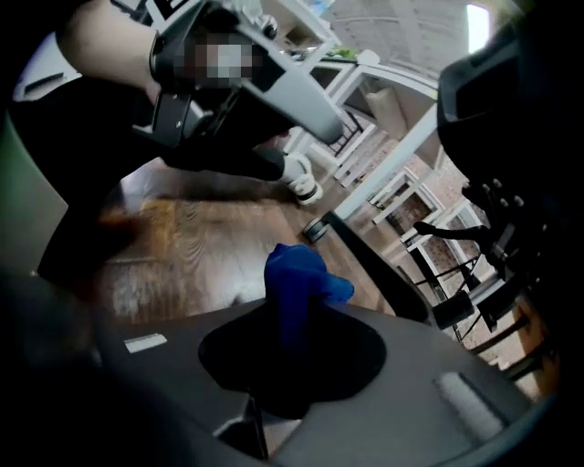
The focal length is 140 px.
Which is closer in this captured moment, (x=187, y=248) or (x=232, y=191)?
(x=187, y=248)

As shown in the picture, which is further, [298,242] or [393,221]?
[393,221]

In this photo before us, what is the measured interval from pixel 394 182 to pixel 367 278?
1977mm

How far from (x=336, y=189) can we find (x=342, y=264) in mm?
792

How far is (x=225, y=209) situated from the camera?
11.15 inches

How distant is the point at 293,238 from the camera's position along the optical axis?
1.161 feet

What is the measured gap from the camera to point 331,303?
0.080 m

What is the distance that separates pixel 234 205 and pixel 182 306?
23.2cm

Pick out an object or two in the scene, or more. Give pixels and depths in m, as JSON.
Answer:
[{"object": "blue cloth", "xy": [298, 277], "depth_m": 0.092}]

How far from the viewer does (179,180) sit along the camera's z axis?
0.250m

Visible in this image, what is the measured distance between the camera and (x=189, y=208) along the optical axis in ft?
0.751

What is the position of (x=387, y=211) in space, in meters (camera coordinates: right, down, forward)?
(0.815, -0.165, 1.065)

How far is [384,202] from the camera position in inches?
90.67

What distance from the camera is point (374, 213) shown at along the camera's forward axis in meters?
1.525

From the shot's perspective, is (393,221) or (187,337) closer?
(187,337)

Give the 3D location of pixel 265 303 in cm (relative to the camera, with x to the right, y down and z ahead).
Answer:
(-1.9, 4.9, 8.5)

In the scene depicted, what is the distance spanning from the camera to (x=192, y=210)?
0.759ft

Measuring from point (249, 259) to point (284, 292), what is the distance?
0.562 feet
